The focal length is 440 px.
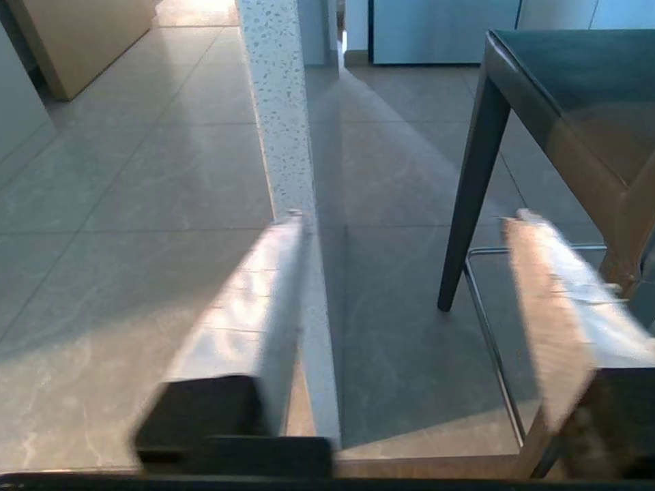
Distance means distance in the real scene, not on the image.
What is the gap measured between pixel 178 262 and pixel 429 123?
0.96 m

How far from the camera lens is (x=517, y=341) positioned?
2.760ft

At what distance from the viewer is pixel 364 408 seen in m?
0.76

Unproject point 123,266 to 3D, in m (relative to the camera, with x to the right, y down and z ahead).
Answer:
(-0.470, 0.051, 1.076)

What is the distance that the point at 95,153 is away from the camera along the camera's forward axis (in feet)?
4.87

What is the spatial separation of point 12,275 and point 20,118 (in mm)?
619

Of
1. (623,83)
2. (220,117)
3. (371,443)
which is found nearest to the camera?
(623,83)

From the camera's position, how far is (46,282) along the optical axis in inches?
41.32

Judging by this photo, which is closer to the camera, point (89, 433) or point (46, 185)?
point (89, 433)

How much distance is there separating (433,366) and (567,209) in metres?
0.64

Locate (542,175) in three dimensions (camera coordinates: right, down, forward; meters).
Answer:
(0.640, -0.207, 1.255)

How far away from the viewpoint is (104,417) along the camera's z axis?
79.3 centimetres

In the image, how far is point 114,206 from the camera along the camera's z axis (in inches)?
49.46

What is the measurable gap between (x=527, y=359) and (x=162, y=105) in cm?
154.9

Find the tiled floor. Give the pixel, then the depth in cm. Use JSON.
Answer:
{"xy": [101, 239], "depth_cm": 115.8}

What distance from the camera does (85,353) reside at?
2.941 ft

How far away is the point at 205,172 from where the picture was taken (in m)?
1.37

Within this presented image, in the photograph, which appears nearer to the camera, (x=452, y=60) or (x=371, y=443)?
(x=371, y=443)
